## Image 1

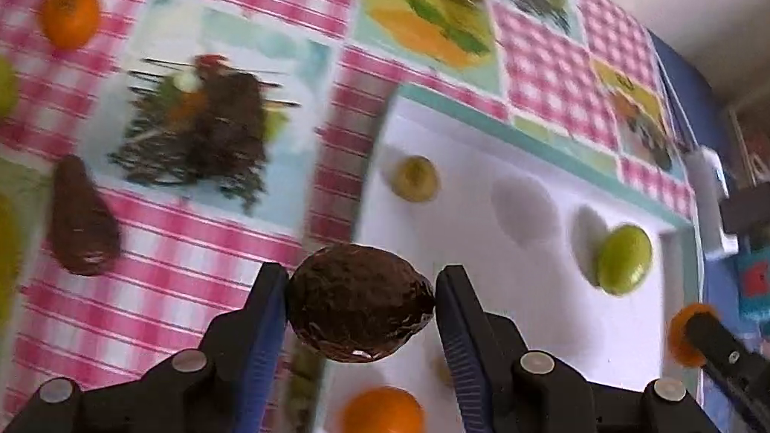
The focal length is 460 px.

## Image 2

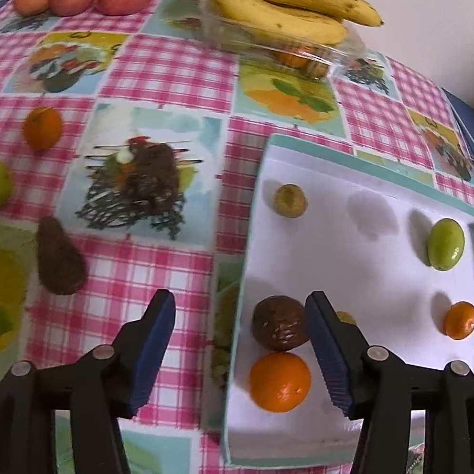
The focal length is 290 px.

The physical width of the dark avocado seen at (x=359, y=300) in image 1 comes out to 3.3 cm.
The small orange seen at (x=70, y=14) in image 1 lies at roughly 18.9 cm from the camera.
